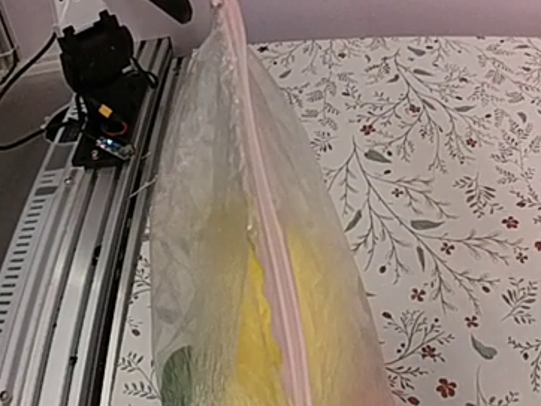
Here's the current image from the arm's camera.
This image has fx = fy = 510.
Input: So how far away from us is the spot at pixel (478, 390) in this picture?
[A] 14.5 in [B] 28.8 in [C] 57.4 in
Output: [A] 14.5 in
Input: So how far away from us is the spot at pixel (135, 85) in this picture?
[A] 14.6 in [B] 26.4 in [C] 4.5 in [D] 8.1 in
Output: [B] 26.4 in
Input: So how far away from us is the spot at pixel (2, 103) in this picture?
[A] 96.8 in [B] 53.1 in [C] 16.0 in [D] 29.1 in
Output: [D] 29.1 in
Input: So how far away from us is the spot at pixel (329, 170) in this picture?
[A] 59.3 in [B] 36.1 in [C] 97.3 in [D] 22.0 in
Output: [D] 22.0 in
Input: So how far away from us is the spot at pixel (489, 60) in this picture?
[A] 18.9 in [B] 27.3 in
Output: [B] 27.3 in
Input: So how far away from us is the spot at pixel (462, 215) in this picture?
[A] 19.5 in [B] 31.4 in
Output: [A] 19.5 in
